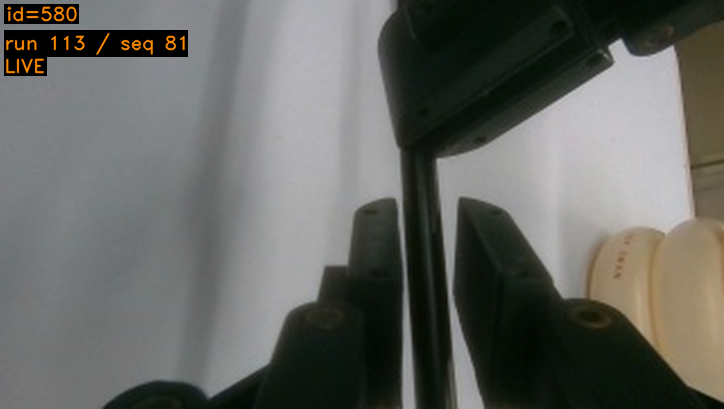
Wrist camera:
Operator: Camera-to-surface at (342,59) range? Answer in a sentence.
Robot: The z-distance from the camera to the surface at (342,59) is 6.7 inches.
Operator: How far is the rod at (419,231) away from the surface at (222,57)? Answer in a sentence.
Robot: Measured in 3D, the distance from the rod at (419,231) to the surface at (222,57) is 3.4 inches.
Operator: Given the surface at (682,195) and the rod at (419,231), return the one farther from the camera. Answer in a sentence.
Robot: As for the surface at (682,195) and the rod at (419,231), the farther away is the surface at (682,195).
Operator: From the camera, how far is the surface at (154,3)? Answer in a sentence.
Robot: From the viewpoint of this photo, the surface at (154,3) is 5.1 inches away.
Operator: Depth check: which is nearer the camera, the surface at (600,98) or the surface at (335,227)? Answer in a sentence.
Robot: For the surface at (600,98) versus the surface at (335,227), closer to the camera is the surface at (335,227).
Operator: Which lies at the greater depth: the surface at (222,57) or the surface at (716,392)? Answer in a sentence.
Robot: Of the surface at (222,57) and the surface at (716,392), the one with the larger depth is the surface at (716,392).
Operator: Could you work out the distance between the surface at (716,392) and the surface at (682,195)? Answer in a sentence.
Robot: The surface at (716,392) and the surface at (682,195) sit about 9.7 inches from each other.
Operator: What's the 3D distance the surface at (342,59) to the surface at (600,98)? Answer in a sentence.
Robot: The surface at (342,59) and the surface at (600,98) are 8.8 inches apart.
